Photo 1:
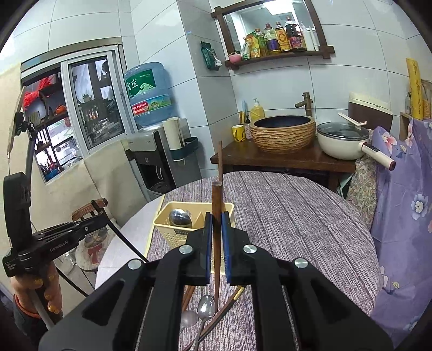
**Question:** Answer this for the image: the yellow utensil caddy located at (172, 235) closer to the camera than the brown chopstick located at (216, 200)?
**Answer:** no

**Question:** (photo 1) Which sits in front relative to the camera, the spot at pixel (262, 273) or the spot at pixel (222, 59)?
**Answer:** the spot at pixel (262, 273)

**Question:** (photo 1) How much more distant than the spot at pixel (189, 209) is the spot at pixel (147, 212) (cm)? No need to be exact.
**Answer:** 26 cm

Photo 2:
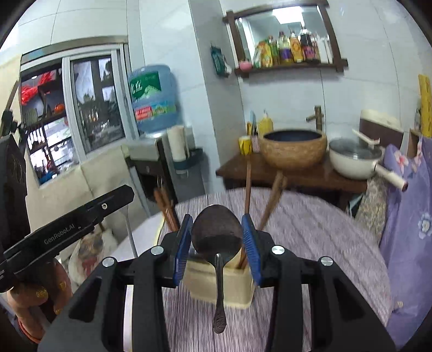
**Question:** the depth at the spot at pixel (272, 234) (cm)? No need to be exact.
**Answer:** 43 cm

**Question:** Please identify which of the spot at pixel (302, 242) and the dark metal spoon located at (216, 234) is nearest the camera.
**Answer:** the dark metal spoon located at (216, 234)

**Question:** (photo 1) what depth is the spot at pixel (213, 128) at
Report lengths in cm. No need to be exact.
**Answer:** 99 cm

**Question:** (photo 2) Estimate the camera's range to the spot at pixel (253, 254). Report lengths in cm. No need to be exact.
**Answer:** 8 cm

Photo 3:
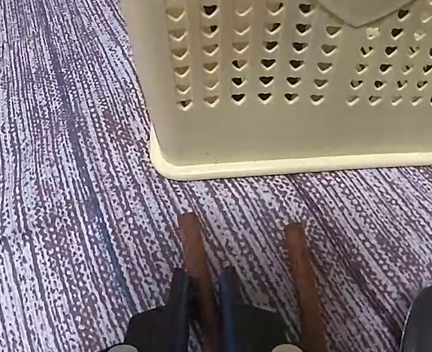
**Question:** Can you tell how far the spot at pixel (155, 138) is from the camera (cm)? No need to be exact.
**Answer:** 16 cm

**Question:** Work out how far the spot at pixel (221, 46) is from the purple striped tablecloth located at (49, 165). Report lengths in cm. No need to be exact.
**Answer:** 9 cm

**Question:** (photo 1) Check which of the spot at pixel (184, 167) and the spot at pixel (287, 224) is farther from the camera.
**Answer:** the spot at pixel (184, 167)

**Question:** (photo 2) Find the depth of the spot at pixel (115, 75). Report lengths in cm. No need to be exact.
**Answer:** 82 cm

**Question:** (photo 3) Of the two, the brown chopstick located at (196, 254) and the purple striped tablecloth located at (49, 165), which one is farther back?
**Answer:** the purple striped tablecloth

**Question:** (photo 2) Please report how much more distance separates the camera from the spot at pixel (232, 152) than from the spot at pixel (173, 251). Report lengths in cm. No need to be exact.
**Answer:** 100 cm

